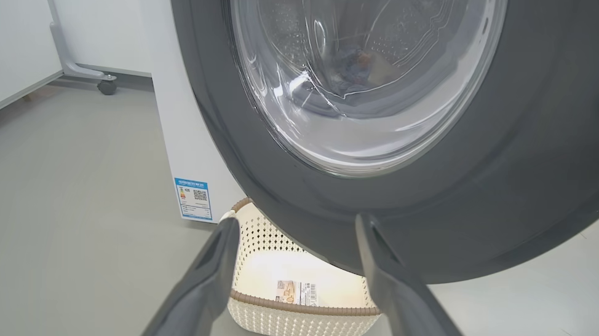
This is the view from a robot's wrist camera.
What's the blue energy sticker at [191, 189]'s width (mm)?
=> 59 millimeters
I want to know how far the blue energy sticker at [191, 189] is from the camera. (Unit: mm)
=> 554 millimeters
